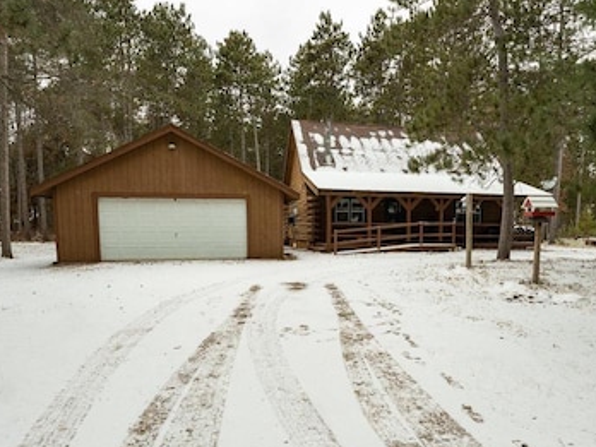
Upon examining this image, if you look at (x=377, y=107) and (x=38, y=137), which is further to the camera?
(x=377, y=107)

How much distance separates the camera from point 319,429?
3316 mm

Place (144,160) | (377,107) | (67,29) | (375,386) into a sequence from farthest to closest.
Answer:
(377,107), (144,160), (67,29), (375,386)

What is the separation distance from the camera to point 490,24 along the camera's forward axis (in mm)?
14189

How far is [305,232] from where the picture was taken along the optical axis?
22842 mm

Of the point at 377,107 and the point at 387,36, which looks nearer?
the point at 387,36

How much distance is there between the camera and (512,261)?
14.8 metres

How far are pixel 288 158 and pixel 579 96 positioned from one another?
20.5 meters

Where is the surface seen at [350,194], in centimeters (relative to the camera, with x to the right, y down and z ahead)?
(224, -114, 2007)

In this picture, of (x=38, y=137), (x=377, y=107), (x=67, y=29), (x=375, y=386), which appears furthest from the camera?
(x=377, y=107)

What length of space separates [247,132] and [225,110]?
3529mm

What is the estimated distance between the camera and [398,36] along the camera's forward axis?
15.0 m

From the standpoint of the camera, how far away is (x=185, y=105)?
32.0 meters

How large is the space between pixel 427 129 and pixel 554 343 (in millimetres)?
9996

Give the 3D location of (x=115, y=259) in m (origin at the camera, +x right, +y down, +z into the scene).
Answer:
(-5.79, 1.23, 15.77)

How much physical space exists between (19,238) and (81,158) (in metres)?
10.3

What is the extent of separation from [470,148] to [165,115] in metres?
26.2

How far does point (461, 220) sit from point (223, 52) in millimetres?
22149

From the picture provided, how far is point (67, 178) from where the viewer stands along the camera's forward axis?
1549 centimetres

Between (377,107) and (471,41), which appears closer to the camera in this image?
(471,41)

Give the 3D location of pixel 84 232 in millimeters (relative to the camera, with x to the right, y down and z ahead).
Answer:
(-6650, 354, 15660)

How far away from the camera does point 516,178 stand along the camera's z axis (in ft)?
53.1

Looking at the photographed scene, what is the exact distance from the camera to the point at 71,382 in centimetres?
428
